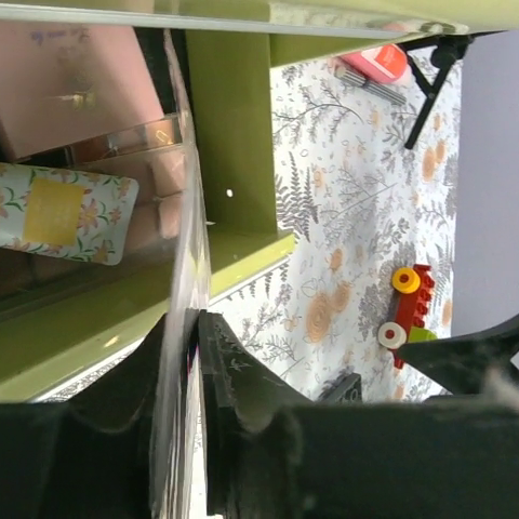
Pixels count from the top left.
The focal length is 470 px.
Turn this picture upside down. Is the red toy then on the left or right of the cream floral tube? Format: JSON
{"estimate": "left"}
Moving at the same steady speed straight from the camera, which could the gripper reach last, the red toy or the cream floral tube? Format: JSON
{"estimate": "the red toy"}
To help someone find the red toy, should I tell them to look right of the cream floral tube in the image? Format: JSON
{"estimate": "yes"}
